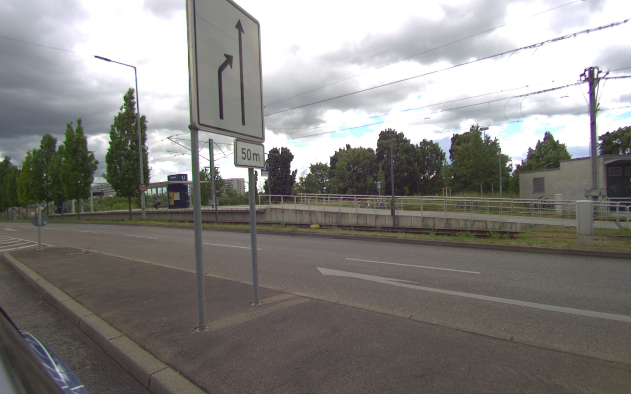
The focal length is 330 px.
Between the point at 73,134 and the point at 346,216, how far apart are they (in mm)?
29030

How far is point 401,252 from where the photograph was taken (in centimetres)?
881

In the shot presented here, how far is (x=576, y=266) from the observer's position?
6693 mm

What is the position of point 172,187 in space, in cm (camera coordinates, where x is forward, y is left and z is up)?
(3514, 1478, 86)

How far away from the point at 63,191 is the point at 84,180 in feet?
15.7

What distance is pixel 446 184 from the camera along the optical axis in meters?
35.2

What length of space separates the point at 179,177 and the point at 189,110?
109ft

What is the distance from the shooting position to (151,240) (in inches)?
516

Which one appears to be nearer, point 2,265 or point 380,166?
point 2,265

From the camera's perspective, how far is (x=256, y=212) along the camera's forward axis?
78.3 feet

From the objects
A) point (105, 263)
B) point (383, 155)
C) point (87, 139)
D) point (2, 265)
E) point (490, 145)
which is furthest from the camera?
point (383, 155)

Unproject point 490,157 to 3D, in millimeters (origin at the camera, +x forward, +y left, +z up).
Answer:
(30407, -16648, 3445)

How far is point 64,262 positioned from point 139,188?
19.8 metres

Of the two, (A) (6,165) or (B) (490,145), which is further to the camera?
(A) (6,165)

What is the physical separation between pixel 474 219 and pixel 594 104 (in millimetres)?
11112

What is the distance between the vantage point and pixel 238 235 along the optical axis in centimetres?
1429

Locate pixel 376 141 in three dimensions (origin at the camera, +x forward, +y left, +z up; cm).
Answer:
(4596, -929, 748)

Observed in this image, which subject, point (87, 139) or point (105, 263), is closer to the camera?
point (105, 263)

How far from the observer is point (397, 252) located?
29.1 ft

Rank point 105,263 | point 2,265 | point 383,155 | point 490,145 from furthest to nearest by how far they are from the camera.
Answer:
point 383,155 → point 490,145 → point 2,265 → point 105,263

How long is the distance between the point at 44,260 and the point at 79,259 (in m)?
0.80

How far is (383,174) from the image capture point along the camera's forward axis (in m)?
44.6

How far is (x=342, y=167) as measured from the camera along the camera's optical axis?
44531 millimetres
